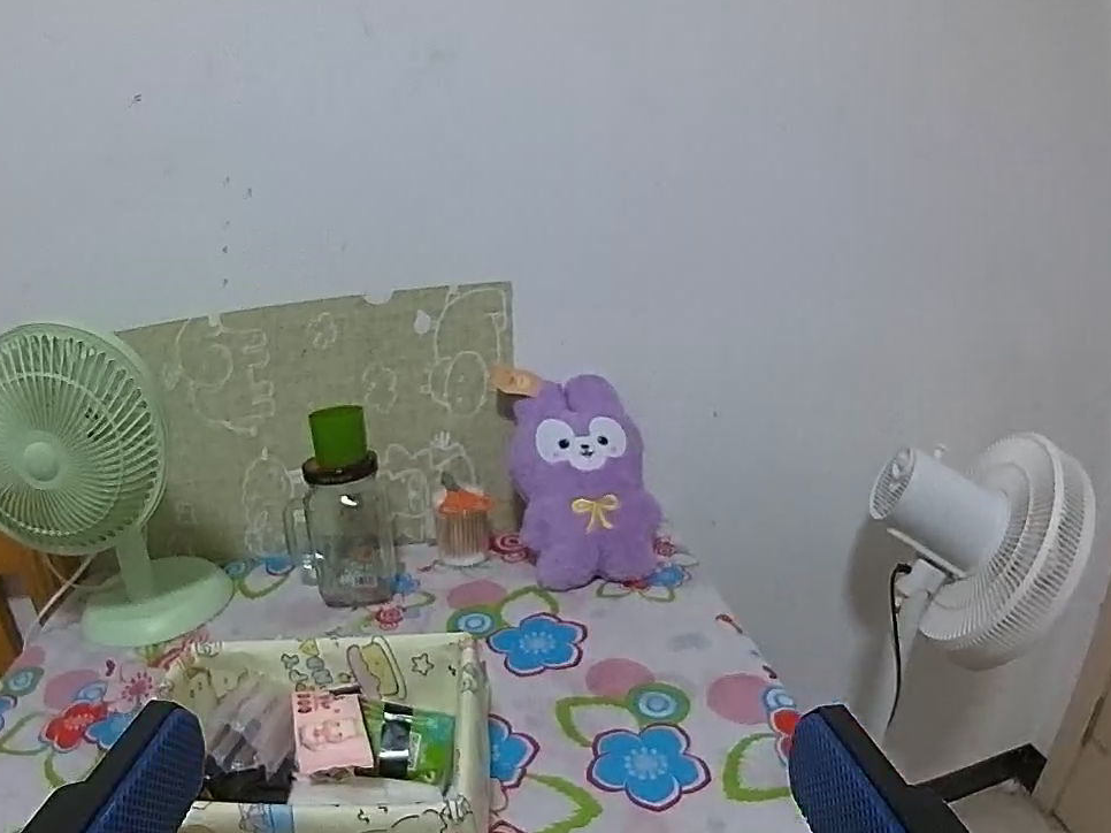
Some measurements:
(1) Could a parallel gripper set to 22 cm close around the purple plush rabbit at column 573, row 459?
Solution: yes
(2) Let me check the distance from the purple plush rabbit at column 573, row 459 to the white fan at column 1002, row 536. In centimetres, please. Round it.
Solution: Estimated: 50 cm.
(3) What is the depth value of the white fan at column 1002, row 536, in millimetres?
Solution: Looks like 645 mm.
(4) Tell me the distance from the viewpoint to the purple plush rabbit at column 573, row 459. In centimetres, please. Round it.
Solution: The camera is 68 cm from the purple plush rabbit at column 573, row 459.
